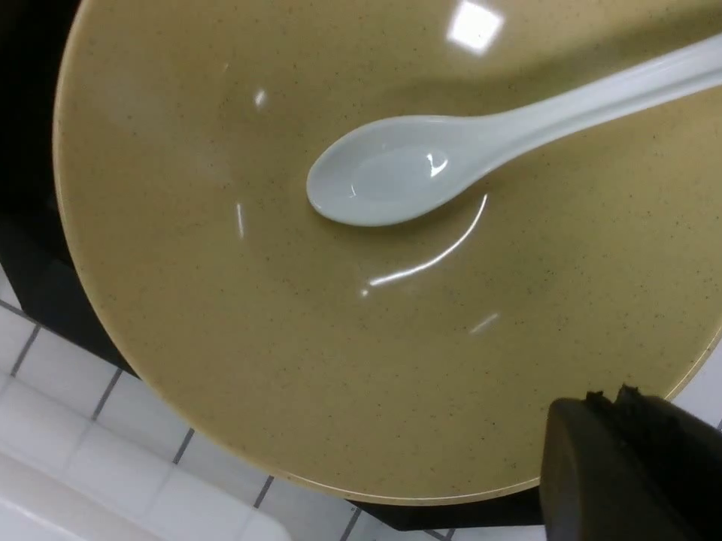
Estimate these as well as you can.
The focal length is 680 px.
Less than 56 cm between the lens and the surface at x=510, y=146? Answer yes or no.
Yes
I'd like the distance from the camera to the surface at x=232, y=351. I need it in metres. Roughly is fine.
0.24
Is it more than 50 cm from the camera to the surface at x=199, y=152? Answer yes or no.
No
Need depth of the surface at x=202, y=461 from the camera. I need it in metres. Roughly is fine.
0.30
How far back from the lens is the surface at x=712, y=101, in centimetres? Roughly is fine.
22
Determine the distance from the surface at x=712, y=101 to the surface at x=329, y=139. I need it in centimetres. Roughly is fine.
14
